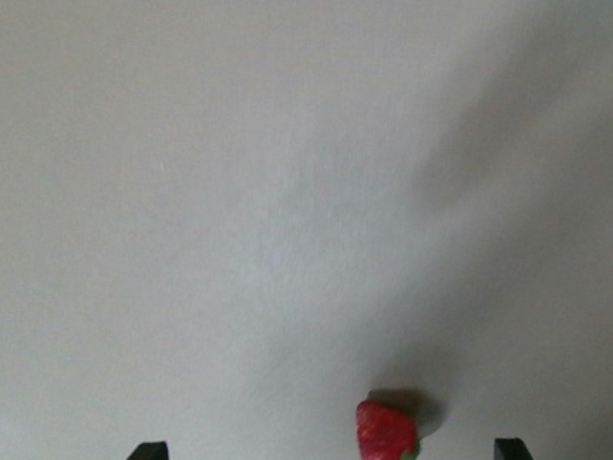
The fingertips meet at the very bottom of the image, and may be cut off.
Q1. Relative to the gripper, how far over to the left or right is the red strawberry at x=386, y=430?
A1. right: 2.0 centimetres

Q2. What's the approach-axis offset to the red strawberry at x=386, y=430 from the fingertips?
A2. 9.6 centimetres

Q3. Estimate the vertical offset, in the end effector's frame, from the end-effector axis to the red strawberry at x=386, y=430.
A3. down: 4.0 centimetres

